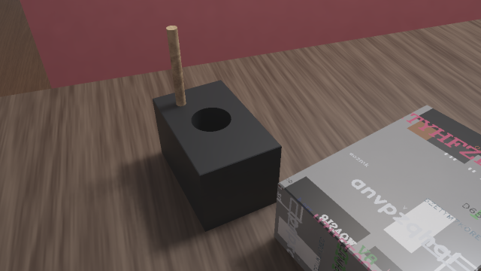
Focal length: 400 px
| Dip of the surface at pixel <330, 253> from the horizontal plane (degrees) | 90 |
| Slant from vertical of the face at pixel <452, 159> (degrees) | 90 |
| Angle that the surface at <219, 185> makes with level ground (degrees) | 90 |
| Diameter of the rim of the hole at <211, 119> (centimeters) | 3 |
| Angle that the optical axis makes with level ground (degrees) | 39 |
